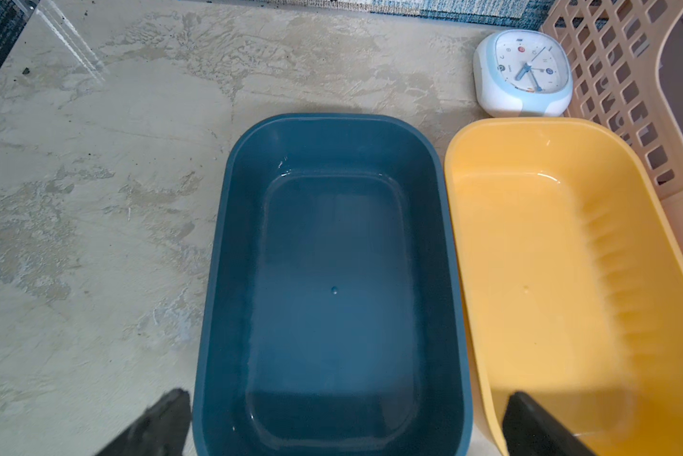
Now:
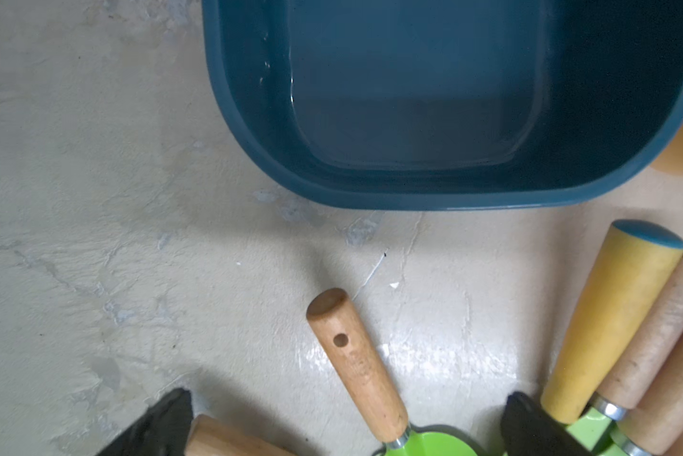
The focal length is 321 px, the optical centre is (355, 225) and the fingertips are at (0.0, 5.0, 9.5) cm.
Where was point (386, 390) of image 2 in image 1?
out of view
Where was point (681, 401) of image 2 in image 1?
out of view
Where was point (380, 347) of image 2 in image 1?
out of view
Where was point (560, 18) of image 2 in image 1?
[421, 345]
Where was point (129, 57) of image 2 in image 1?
[144, 361]
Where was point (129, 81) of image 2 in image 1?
[140, 378]
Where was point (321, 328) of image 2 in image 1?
out of view
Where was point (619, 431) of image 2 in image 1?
out of view
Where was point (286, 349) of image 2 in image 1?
out of view
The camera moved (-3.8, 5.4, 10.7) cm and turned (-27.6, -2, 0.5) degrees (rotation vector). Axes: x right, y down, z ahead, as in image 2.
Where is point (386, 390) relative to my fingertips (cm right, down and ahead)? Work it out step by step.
Same point in image 1: out of view, so can't triangulate
Depth by eye ≈ 16.1 cm
Right of the camera ≈ 1.6 cm
Down from the camera ≈ 7.8 cm
From the fingertips = (right, down, depth) - fingertips = (1.6, 7.8, 16.1) - (0.0, 5.0, 9.5) = (1.6, 2.8, 6.6) cm
Is that point where the fingertips would close? no
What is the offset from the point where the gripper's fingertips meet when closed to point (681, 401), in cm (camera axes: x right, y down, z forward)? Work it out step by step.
Same point in image 1: out of view, so can't triangulate
Depth by eye ≈ 15.5 cm
Right of the camera ≈ 15.9 cm
Down from the camera ≈ 8.0 cm
From the fingertips = (right, down, depth) - fingertips = (15.9, 8.0, 15.5) - (0.0, 5.0, 9.5) = (15.9, 3.0, 6.0) cm
Is that point where the fingertips would close? no
